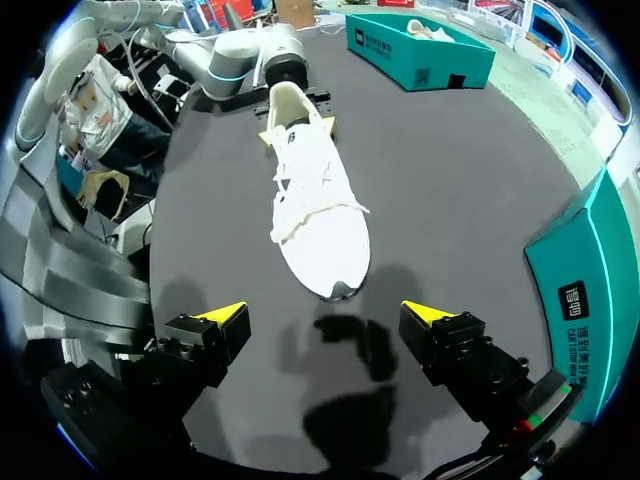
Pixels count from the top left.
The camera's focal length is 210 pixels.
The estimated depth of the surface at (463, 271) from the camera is 22.7 cm.
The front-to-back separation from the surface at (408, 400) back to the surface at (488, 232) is 6.1 cm.
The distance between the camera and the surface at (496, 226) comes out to 23.9 cm.
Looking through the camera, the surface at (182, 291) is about 27.3 cm away.
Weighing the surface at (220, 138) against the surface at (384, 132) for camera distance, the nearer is the surface at (384, 132).
